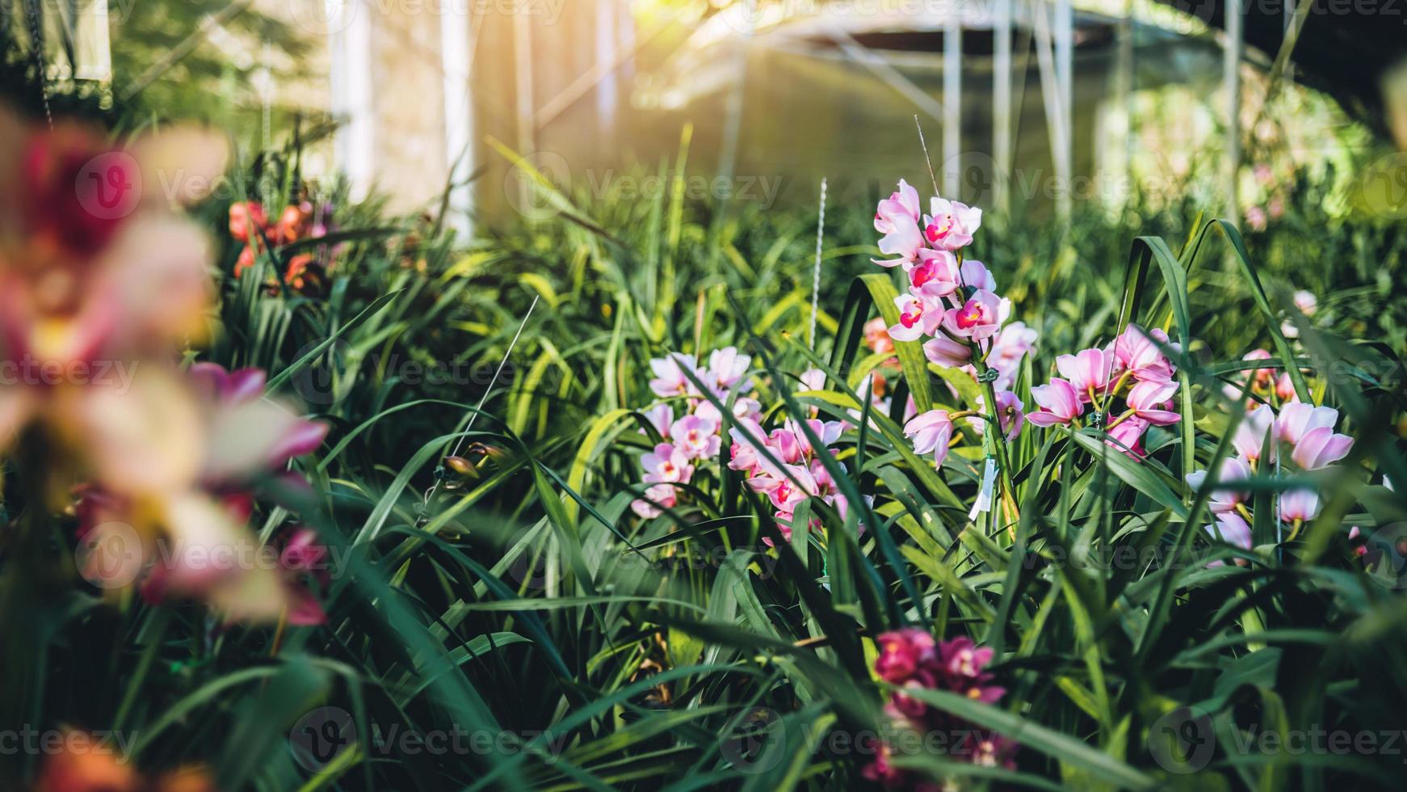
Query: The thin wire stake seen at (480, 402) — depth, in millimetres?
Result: around 1159 millimetres
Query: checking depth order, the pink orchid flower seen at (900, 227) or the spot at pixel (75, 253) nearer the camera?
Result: the spot at pixel (75, 253)
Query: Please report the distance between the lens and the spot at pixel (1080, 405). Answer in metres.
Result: around 1.163 metres
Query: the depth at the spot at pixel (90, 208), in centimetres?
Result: around 63.2 centimetres
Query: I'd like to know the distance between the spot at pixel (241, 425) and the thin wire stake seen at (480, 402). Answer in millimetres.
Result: around 511 millimetres
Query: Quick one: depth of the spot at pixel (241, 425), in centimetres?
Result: around 64.9 centimetres
